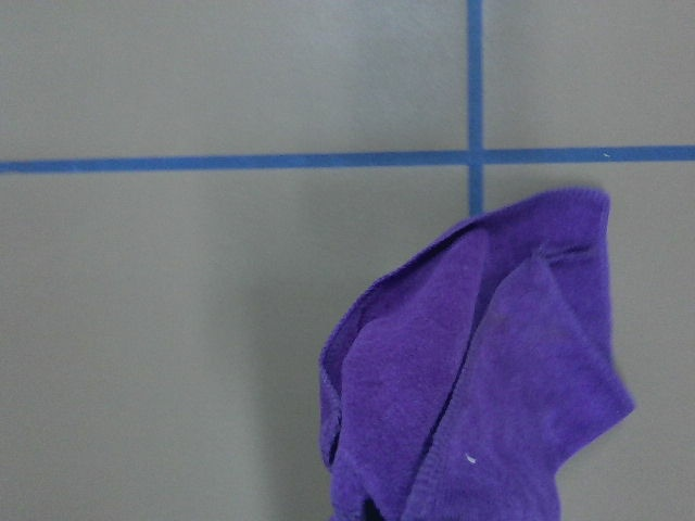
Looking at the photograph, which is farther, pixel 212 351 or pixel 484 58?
pixel 212 351

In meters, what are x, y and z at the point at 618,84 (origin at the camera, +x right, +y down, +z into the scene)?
(0.184, -0.120, 0.342)

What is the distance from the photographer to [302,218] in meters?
0.38

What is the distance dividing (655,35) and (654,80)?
3.1cm

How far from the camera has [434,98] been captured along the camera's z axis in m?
0.36

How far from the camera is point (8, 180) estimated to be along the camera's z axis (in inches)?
16.35

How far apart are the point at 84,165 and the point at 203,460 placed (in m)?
0.25

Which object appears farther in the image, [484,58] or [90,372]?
[90,372]

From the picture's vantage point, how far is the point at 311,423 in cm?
37.7

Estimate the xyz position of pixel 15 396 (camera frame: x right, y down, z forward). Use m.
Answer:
(-0.279, 0.116, 0.419)

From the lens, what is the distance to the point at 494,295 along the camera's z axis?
301 millimetres

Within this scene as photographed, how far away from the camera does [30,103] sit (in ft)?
1.35

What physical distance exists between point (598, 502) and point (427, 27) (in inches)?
13.99

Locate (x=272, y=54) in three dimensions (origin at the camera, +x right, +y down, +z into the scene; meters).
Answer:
(-0.058, -0.154, 0.379)

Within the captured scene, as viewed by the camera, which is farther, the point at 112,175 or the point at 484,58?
the point at 112,175

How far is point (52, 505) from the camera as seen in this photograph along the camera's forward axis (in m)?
0.41

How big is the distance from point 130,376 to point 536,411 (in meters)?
0.30

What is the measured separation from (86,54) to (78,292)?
7.56 inches

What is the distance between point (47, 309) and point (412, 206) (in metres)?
0.31

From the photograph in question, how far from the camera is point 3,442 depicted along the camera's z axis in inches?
16.60

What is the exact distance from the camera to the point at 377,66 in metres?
0.37
